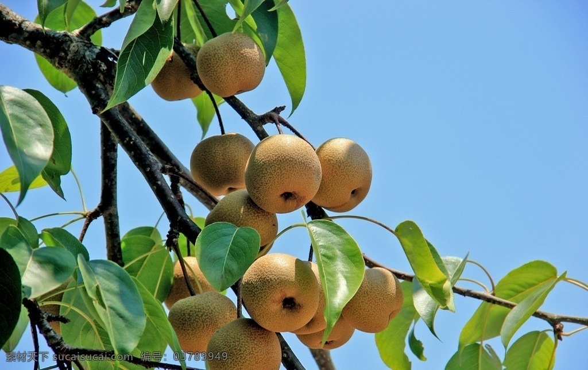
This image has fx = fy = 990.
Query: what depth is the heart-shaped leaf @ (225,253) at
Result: Depth: 87.4 centimeters.
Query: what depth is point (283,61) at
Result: Depth: 113.6 centimeters.
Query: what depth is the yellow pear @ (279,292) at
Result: Depth: 89.9 centimeters.
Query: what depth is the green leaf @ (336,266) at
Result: Depth: 86.2 centimeters.
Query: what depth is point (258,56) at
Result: Depth: 105.6 centimeters.
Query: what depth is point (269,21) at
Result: Depth: 108.1 centimeters.
